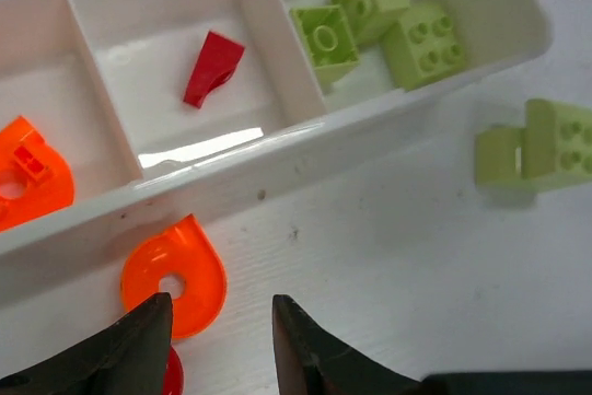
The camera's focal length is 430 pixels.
- Which of the yellow-green lego @ [537, 147] or the red lego @ [213, 66] would a right-to-left scan of the image pass over second?
= the red lego
- If a tool sits on the right side of the yellow-green lego @ [537, 147] in the camera's view and pushes it sideways, will the yellow-green lego @ [537, 147] move away from the gripper?
= no
- Which side of the red lego @ [213, 66], right or left from the camera's view, is nearer to the orange rounded lego @ [13, 175] for a hand to reach in?
= left
- If I flick the orange rounded lego @ [13, 175] sideways toward whichever left-or-right border of the image is closest, does it go left or right?
= left
